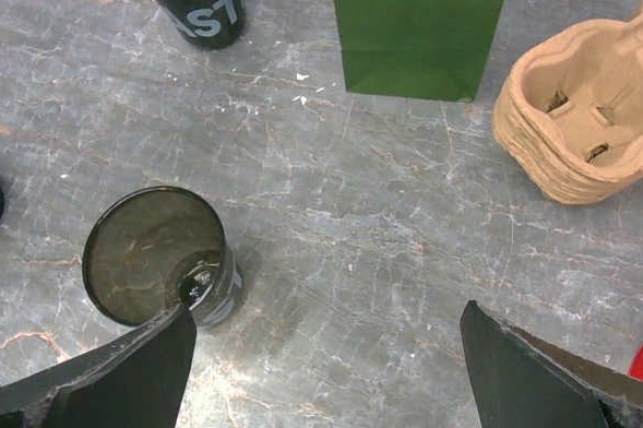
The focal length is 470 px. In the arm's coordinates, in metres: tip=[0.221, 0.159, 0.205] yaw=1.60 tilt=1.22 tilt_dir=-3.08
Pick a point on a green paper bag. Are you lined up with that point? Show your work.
Green paper bag: at (416, 43)
Where the gripper would land if lowered straight down: (358, 375)
Offset right in the picture ≈ 0.051 m
Offset up in the picture ≈ 0.228 m
Picture right, in the arm's axes = (cos(yaw), sin(yaw)) = (cos(1.60), sin(1.60)) = (-0.029, 1.000)
Picture up, in the arm's axes = (-sin(yaw), cos(yaw)) = (-1.000, -0.029)
Move = offset right × picture right + offset up × picture up = 0.051 × (-0.029, 1.000) + 0.228 × (-1.000, -0.029) = (-0.229, 0.044) m
Goal = tip + move = (0.221, 0.159) + (-0.229, 0.044) = (-0.008, 0.203) m
Distance to move = √((-0.229)² + 0.044²) = 0.233 m
Lined up (within 0.02 m)? 0.233 ≥ 0.02, so no
